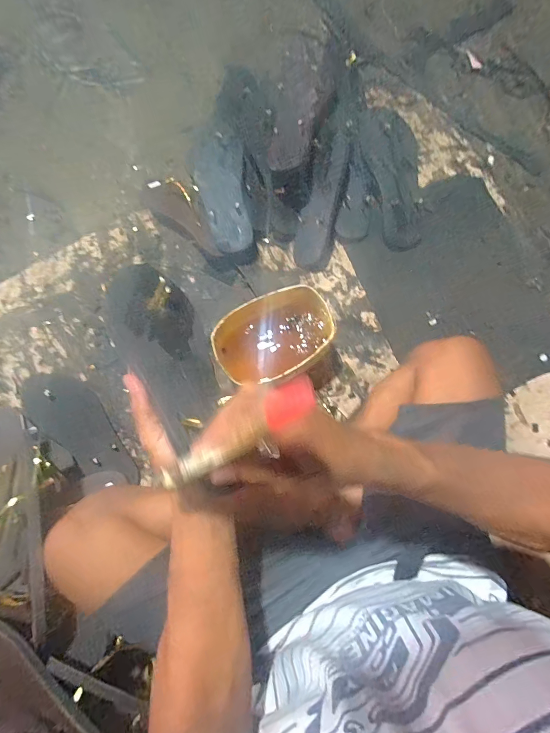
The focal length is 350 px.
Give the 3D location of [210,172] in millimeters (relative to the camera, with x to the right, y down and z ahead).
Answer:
(-121, -363, 651)

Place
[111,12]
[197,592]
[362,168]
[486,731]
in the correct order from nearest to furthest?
[486,731] → [197,592] → [362,168] → [111,12]

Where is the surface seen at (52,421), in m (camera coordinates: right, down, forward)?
(-0.380, 0.095, 0.597)

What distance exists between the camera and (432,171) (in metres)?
0.691

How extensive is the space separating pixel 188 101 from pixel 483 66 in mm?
642

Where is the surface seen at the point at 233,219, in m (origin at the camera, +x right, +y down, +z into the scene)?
(-0.077, -0.270, 0.643)

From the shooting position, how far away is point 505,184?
2.265 feet

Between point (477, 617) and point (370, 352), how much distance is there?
1.484 feet

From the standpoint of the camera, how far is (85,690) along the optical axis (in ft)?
1.367

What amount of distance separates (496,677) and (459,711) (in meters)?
0.027

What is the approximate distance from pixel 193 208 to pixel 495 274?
1.851 feet

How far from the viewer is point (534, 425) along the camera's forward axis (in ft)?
1.957

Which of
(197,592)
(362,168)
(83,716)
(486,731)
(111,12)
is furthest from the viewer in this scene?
(111,12)

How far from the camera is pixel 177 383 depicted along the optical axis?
0.335m

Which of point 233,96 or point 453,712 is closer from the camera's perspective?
point 453,712

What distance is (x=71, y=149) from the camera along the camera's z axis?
0.776m

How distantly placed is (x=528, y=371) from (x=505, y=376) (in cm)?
4.1

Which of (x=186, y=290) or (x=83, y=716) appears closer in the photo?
(x=83, y=716)

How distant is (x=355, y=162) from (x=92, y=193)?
0.554 meters

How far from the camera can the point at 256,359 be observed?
606 mm

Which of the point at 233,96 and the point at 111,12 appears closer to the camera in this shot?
the point at 233,96

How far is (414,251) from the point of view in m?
0.664

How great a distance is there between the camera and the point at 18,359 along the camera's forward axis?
2.197 ft
